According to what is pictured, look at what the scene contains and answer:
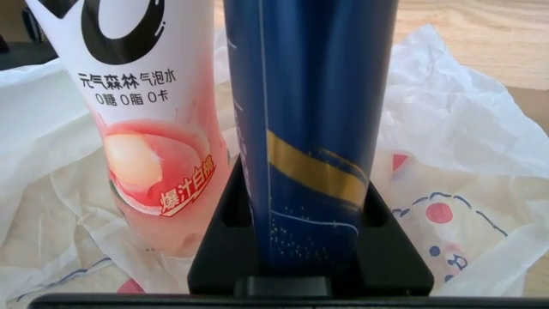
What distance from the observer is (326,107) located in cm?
4.8

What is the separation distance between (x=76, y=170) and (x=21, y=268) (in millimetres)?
62

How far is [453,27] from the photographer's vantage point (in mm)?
329

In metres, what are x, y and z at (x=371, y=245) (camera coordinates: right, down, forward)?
(0.025, 0.023, 0.072)

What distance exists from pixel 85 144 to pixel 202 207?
110 mm

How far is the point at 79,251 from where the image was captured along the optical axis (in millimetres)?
149

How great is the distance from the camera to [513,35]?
0.31 meters

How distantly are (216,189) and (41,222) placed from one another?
0.375 feet

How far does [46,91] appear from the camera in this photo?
0.15 metres

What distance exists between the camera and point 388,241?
0.240ft

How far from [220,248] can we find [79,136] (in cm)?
14.9

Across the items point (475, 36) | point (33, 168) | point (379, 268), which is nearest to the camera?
point (379, 268)

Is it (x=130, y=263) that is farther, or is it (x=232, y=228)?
(x=130, y=263)

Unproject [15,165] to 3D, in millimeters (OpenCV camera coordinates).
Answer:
(-139, 6, 151)

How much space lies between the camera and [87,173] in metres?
0.18

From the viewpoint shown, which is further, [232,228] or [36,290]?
[36,290]

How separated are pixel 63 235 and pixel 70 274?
0.03 metres

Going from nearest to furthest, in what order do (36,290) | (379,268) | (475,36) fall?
1. (379,268)
2. (36,290)
3. (475,36)

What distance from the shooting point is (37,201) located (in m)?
0.17

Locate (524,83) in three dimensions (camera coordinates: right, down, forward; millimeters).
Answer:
(302, -85, 335)

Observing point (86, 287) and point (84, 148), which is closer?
point (86, 287)

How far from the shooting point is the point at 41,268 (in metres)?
0.14

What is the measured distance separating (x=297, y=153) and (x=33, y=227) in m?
0.18
